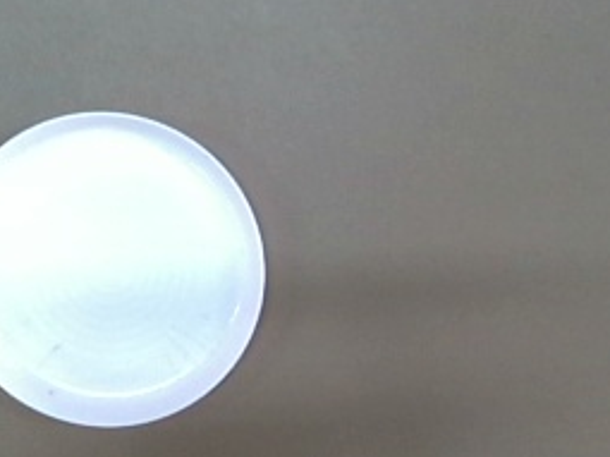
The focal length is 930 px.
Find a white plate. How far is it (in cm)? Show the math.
Pixel: (101, 247)
Endpoints: (105, 113), (105, 424)
Size in the image = 424 - 113 = 311 px
Actual size ≈ 18.6 cm
Depth = focal length × actual size / size in the image = 930 × 18.6 / 311 = 55.6 cm
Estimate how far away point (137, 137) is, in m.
0.541
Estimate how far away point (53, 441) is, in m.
0.577
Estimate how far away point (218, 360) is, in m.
0.565
